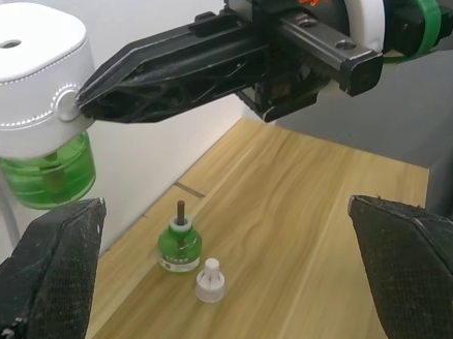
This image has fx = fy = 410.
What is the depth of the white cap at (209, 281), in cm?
38.2
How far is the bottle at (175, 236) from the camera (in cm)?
39.0
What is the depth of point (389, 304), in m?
0.08
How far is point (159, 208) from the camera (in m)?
0.49
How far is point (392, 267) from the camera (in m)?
0.08
